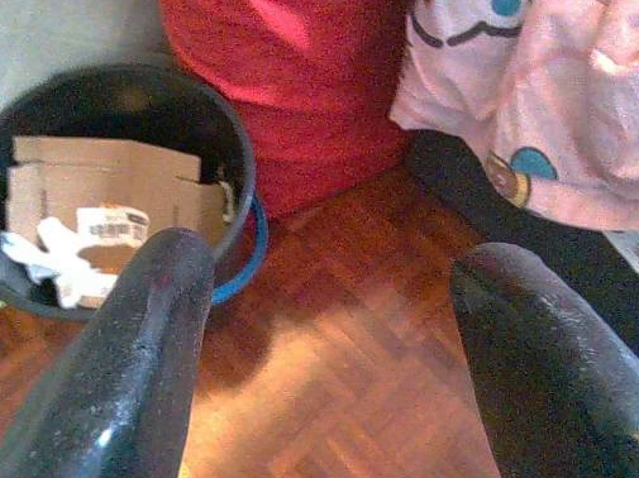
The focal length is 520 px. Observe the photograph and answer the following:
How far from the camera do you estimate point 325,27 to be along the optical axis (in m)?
0.534

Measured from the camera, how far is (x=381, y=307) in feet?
2.463

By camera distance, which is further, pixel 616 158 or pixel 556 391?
pixel 616 158

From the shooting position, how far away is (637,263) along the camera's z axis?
0.567 meters

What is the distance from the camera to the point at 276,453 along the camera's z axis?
0.664m

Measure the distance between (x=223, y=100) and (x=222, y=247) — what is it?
180 millimetres

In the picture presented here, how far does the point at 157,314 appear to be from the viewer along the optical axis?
0.068 metres

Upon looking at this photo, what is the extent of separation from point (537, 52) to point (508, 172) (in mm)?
132

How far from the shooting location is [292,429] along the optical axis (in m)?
0.678

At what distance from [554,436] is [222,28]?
0.496 meters

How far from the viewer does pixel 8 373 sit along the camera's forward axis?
26.66 inches

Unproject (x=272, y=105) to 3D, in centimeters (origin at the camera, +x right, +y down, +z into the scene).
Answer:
(-5.4, -15.2, 58.0)

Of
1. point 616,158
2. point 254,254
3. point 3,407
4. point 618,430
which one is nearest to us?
point 618,430

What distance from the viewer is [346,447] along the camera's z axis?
67.3 centimetres

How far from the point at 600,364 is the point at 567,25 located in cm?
47.3

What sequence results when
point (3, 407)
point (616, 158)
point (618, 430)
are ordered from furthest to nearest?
point (3, 407) > point (616, 158) > point (618, 430)

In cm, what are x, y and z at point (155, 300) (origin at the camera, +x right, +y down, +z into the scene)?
(-2.3, 0.9, 7.1)

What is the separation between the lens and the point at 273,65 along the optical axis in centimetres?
53.9

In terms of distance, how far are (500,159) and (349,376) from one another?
1.142 feet

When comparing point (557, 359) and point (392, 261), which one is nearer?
point (557, 359)

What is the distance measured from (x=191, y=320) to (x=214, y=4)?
453 mm

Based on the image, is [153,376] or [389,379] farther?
[389,379]

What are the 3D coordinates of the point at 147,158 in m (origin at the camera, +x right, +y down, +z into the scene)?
(-0.205, -0.095, 0.599)
